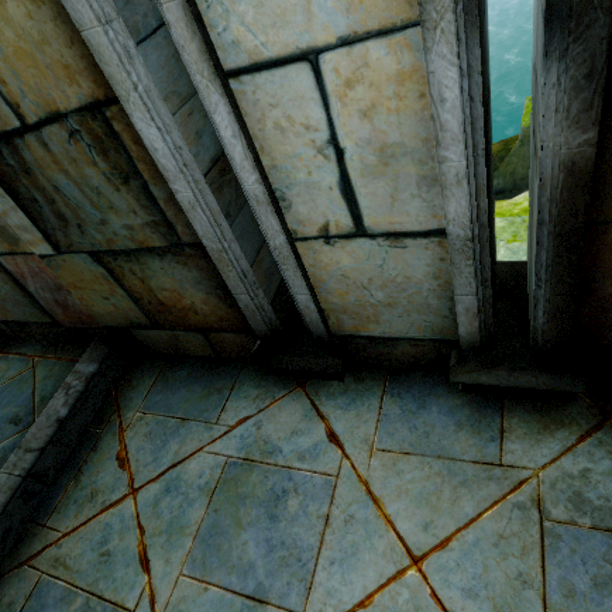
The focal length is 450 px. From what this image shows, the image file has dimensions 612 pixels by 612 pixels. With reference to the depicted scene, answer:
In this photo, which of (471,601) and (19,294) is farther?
(19,294)

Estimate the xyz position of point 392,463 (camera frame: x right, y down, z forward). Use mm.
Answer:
(359, 646, 1911)

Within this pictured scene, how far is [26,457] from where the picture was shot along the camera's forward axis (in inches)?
92.0

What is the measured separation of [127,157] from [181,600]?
5.62ft

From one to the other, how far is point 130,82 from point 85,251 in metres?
1.10

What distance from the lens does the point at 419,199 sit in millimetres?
1451

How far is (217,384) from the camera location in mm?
2498

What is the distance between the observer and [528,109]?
11.6m

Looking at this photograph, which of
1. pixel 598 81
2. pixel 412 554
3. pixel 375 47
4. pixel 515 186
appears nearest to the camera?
pixel 598 81

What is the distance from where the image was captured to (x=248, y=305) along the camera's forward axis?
2090 mm

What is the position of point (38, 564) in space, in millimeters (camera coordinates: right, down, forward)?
(-1208, 1161, 2088)

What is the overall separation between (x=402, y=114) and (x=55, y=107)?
1239 millimetres

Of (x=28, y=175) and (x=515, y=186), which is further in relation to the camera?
(x=515, y=186)

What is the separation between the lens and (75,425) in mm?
2545

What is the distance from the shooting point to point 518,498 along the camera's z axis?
169 centimetres

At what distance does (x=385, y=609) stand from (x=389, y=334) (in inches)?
39.7

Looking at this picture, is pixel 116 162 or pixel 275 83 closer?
pixel 275 83

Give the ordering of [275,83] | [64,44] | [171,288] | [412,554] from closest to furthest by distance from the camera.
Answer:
[275,83] < [64,44] < [412,554] < [171,288]

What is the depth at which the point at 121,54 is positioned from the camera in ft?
4.37

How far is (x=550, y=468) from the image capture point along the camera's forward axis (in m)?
1.72

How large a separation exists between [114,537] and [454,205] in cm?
200

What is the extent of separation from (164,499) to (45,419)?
0.90 metres

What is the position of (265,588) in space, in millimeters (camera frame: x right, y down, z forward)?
(-151, 1049, 1738)
